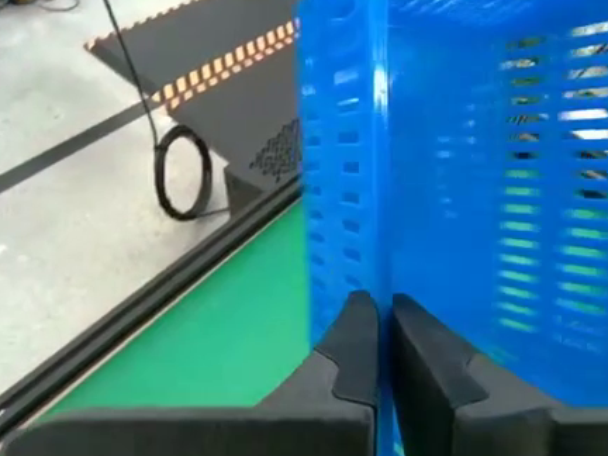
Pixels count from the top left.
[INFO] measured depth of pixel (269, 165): 86.5 centimeters
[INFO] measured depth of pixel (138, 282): 135.8 centimeters
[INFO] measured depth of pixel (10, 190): 155.1 centimeters
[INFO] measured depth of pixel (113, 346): 37.1 centimeters
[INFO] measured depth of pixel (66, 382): 35.0 centimeters
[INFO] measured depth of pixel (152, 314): 38.7 centimeters
